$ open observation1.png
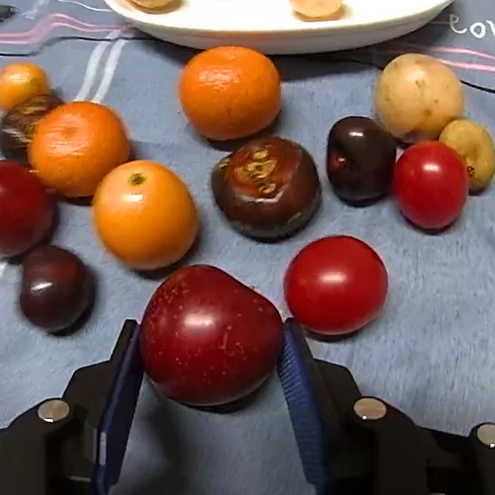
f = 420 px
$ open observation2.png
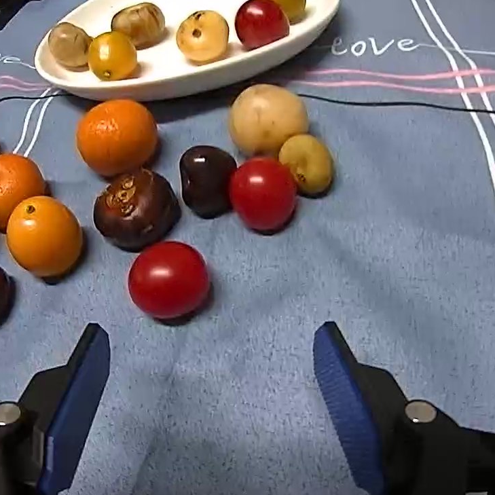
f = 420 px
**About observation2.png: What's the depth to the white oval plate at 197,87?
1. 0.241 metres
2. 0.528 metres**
1

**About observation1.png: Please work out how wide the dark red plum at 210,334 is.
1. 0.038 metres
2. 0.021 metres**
1

